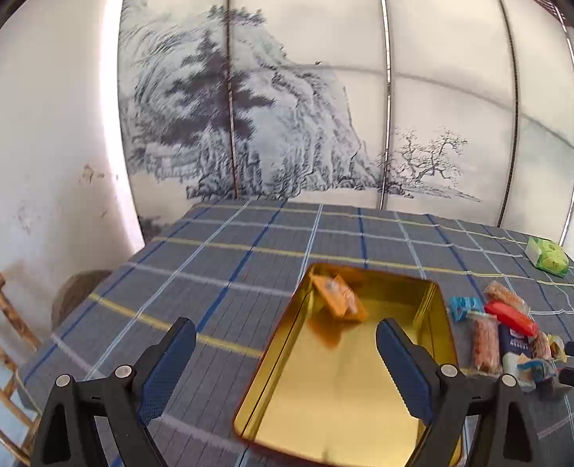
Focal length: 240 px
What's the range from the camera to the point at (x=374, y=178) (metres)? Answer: 0.743 metres, roughly.
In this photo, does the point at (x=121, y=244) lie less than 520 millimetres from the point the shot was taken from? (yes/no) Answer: no
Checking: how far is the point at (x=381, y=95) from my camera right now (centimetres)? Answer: Close to 62.2 centimetres.
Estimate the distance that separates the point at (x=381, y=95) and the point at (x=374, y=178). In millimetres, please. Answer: 277 millimetres or so.
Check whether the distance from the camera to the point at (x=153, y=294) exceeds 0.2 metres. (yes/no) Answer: yes
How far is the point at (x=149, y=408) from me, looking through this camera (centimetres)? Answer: Maybe 5.2 centimetres.
